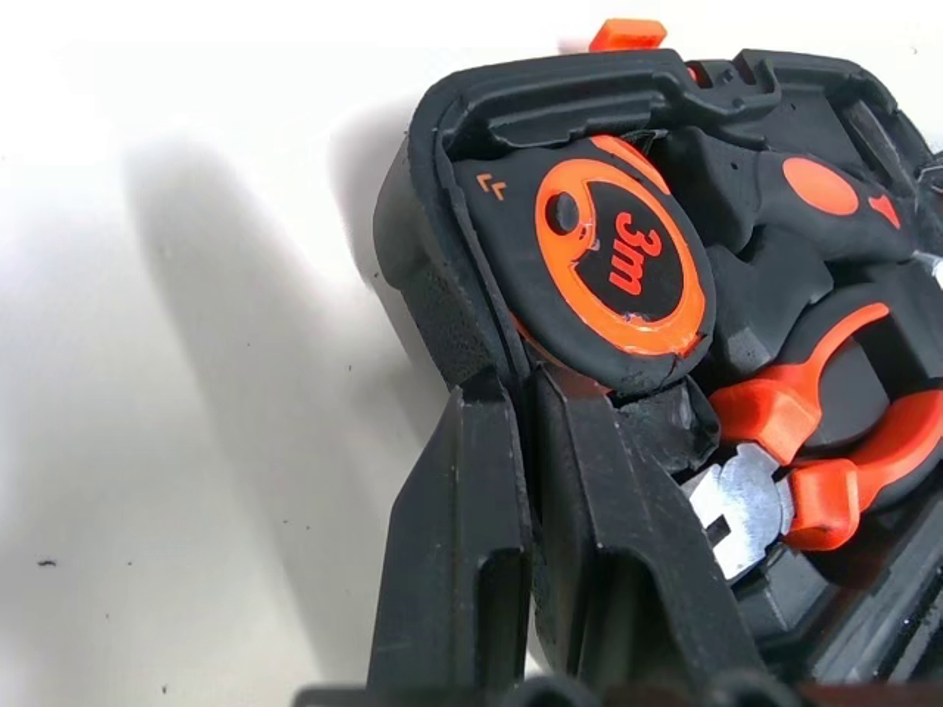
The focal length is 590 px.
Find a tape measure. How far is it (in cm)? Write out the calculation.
Pixel: (594, 251)
Opposite edges: (550, 149), (654, 389)
Span in pixels = √((654 - 550)² + (389 - 149)²) = 262 px
True span ≈ 5.3 cm
Depth = focal length × true span / span in pixels = 590 × 5.3 / 262 = 11.9 cm
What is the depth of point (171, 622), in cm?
9.7
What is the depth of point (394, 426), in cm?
12.1
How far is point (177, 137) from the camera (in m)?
0.121
